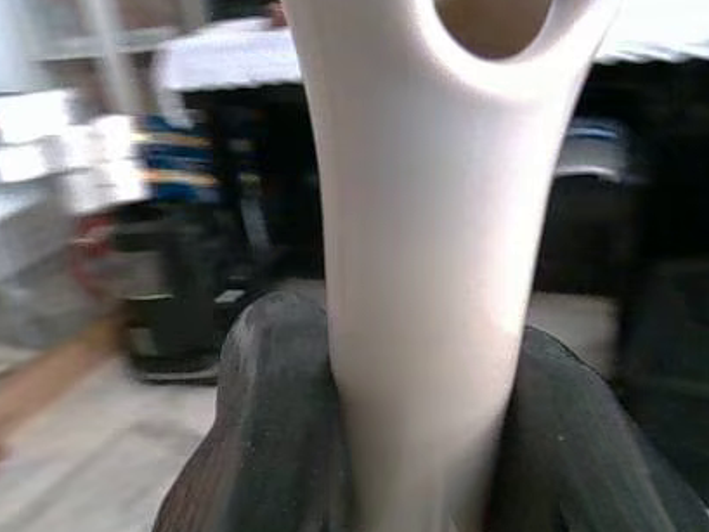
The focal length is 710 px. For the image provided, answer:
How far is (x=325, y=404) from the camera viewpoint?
7.3 cm

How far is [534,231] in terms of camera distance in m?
0.067

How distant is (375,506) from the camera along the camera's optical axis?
0.080 meters

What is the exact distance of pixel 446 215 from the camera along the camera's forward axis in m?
0.061

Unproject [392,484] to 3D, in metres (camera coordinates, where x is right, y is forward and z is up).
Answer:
(0.004, 0.077, -0.024)

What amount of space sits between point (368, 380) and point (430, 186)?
0.022 m

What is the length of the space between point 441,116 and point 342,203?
12 mm

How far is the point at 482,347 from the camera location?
2.70 inches

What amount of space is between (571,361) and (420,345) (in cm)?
2.4

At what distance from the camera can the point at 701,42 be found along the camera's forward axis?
112.6cm

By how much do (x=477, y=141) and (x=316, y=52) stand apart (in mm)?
15

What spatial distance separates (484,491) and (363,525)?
0.015 meters

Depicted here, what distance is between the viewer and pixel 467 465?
0.077m

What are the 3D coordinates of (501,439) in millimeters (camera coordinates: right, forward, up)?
(17, 79, -20)

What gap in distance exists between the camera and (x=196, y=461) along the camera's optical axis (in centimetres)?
6.9

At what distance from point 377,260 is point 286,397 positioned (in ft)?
0.059

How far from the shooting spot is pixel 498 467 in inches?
3.15

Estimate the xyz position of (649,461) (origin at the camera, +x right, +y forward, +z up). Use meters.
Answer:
(0.028, 0.067, -0.019)
